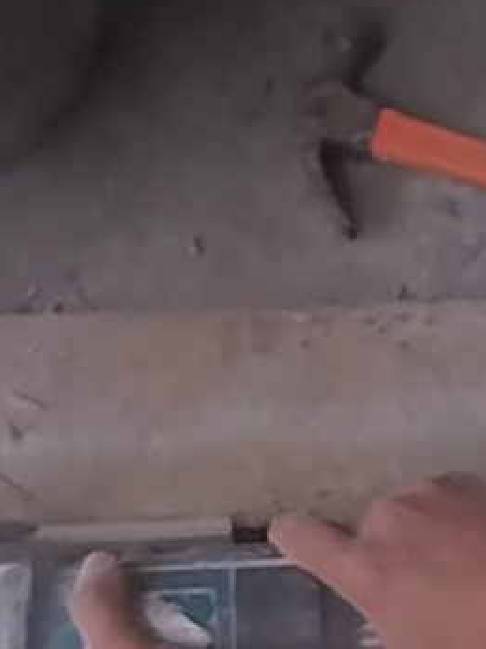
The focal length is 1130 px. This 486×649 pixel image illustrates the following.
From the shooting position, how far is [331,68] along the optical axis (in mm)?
683

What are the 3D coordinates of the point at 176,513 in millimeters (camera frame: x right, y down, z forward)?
(-33, 96, 574)

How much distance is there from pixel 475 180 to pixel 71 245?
9.45 inches

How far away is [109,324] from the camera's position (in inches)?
23.73

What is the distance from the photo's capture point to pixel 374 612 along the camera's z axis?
1.497 feet

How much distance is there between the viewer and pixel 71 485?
1.903 feet

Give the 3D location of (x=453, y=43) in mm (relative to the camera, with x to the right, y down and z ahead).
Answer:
(131, -174, 712)

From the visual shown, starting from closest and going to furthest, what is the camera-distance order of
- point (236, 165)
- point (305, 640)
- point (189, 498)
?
point (305, 640), point (189, 498), point (236, 165)

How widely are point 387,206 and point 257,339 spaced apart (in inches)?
5.49

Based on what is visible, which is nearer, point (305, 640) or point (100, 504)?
point (305, 640)

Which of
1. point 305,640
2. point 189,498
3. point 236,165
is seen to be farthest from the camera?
point 236,165

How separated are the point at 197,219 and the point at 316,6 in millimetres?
159

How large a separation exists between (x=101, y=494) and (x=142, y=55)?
0.956 feet

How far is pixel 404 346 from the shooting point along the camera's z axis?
586mm

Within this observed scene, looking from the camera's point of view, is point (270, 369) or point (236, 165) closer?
point (270, 369)

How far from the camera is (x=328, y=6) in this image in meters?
0.721

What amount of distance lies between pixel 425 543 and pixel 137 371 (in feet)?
0.663

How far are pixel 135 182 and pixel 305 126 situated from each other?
107 millimetres

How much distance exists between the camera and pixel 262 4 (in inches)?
28.75

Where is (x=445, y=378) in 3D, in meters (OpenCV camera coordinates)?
(0.105, 0.028, 0.579)

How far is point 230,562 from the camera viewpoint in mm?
496

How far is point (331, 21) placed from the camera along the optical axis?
0.717m
